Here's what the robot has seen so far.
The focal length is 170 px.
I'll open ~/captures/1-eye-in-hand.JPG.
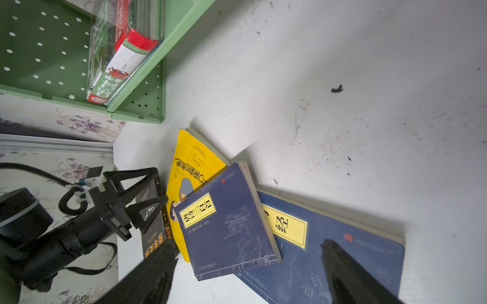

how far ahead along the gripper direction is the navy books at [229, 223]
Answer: 12.3 centimeters
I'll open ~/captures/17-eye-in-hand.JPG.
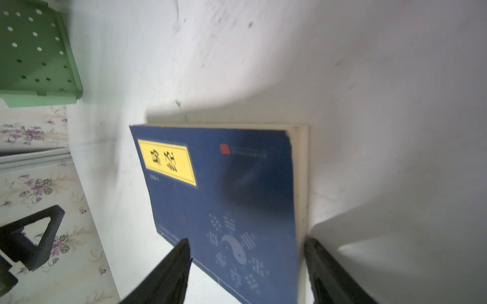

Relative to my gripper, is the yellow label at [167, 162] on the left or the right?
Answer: left
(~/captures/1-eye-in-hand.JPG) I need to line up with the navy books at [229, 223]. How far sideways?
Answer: left: 2.5 centimeters
